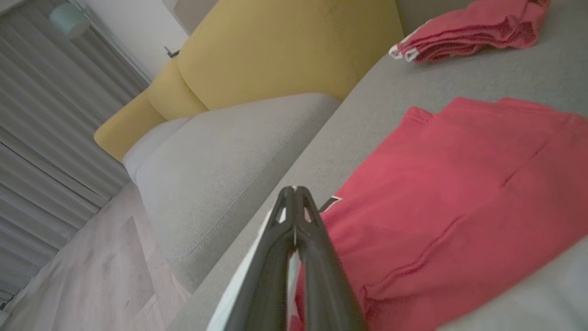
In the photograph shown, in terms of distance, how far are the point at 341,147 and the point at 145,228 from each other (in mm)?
1634

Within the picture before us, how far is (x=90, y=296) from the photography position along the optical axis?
1.240 m

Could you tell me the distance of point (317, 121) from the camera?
52.6 centimetres

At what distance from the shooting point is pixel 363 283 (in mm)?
119

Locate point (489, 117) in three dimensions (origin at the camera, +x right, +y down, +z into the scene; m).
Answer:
(0.152, -0.045, 0.169)

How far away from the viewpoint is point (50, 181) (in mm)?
2379

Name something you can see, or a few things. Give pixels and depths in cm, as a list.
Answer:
- red cloth [459,183]: 13.3 cm

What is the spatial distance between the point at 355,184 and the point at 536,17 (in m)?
0.280

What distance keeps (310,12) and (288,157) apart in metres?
0.347

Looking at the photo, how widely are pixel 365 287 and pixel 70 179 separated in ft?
11.630

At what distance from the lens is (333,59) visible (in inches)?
22.68

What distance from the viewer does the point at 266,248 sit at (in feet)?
0.230

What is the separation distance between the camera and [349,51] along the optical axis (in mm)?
557

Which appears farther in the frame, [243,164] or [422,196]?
[243,164]

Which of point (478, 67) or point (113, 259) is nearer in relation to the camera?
point (478, 67)

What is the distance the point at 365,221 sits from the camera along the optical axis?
15.7cm

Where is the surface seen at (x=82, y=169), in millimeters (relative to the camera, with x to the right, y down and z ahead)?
(-2495, -64, 2554)

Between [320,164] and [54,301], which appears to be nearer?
[320,164]
